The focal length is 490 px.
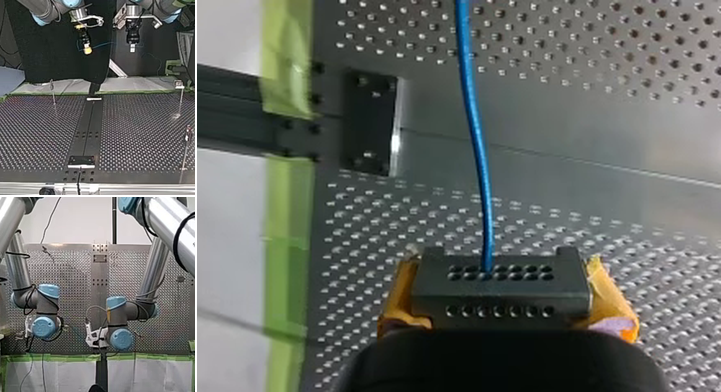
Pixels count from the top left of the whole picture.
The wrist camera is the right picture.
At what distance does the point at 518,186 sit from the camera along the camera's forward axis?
485mm

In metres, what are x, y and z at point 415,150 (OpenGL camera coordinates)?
(-0.043, 0.045, -0.499)

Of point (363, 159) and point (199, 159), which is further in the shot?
point (199, 159)

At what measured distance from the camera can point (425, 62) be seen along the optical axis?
478 mm

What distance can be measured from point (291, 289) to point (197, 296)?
120mm

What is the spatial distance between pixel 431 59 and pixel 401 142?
0.285 feet

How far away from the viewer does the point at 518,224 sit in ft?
1.62

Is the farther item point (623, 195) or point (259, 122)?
point (259, 122)

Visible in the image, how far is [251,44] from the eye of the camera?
0.50 m

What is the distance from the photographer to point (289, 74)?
50.4 centimetres

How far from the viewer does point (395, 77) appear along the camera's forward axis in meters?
0.48

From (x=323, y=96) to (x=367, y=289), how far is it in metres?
0.21

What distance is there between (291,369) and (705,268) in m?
0.47

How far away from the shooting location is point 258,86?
523mm

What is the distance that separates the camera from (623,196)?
0.47 meters

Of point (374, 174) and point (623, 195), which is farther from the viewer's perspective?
point (374, 174)

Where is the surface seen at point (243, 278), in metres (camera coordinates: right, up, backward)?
(-0.242, -0.094, -0.573)

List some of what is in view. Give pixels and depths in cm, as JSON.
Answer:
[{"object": "perforated table", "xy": [600, 188], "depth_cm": 46.8}]
